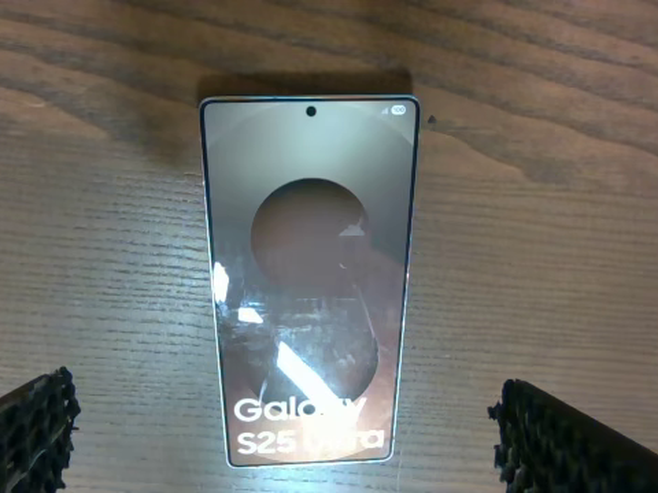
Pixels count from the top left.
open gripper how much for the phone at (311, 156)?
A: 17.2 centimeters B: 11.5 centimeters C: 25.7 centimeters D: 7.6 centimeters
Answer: D
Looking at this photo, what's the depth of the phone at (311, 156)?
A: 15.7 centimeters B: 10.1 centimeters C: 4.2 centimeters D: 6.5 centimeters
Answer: A
